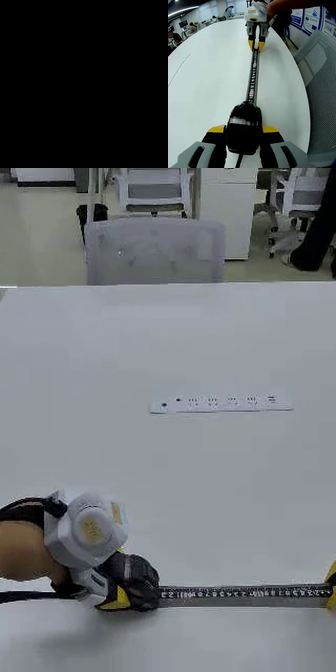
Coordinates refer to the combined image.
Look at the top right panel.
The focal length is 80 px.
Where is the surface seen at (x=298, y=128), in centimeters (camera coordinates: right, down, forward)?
(12.0, 10.8, 13.7)

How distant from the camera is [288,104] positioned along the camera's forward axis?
174mm

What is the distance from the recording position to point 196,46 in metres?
0.41

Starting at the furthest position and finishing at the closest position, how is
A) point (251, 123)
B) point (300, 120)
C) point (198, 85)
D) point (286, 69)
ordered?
point (286, 69)
point (198, 85)
point (300, 120)
point (251, 123)

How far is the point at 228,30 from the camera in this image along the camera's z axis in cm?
53.2

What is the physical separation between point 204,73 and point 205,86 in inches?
2.50

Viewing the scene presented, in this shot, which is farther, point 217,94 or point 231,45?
point 231,45

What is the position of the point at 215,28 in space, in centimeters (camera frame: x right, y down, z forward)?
(-42.9, -69.9, 67.2)

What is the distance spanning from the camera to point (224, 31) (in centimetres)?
53.2

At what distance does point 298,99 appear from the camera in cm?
18.1

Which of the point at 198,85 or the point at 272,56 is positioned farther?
the point at 272,56

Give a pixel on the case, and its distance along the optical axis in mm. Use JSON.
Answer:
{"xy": [244, 127], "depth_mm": 79}

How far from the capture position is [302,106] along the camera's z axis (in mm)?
170

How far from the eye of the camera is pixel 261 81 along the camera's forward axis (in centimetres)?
21.2

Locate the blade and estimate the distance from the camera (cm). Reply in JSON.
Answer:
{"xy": [254, 77], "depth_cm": 21.7}

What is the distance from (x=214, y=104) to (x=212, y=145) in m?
0.14

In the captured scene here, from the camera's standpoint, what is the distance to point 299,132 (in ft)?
0.43

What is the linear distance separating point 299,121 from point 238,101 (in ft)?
0.55

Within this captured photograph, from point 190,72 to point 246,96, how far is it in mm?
271
